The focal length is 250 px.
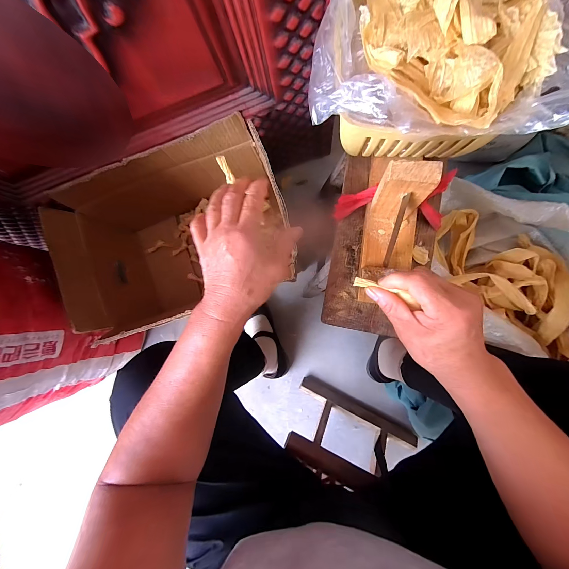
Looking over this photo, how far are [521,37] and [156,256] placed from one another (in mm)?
829

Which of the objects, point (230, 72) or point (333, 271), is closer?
point (333, 271)

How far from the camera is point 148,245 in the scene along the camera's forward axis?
2.540ft

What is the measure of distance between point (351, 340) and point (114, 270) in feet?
2.102

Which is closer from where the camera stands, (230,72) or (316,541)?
(316,541)

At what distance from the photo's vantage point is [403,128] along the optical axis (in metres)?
0.235

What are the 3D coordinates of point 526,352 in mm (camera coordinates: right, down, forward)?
(368, 103, 386)

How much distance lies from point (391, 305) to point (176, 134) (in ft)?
1.529

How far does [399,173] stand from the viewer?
0.220 metres

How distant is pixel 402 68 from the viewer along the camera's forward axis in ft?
0.769

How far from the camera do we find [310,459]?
41.9 centimetres

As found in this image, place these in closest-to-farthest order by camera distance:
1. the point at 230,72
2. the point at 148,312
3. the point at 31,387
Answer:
the point at 230,72, the point at 31,387, the point at 148,312

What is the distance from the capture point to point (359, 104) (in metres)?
0.227

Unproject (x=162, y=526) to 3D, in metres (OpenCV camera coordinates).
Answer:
(-0.102, 0.202, 0.212)

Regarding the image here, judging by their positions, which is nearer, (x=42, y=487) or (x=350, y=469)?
(x=350, y=469)

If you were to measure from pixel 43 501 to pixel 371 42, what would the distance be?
5.037 feet

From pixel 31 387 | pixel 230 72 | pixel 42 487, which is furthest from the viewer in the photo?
pixel 42 487

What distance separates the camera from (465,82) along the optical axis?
217 millimetres

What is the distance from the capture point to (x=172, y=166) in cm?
53.4

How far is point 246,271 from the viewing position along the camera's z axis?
0.238 metres

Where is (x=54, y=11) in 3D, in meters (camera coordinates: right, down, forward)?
(-0.231, -0.274, 0.255)

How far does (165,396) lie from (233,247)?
15.4 cm

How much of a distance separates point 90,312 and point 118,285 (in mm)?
123
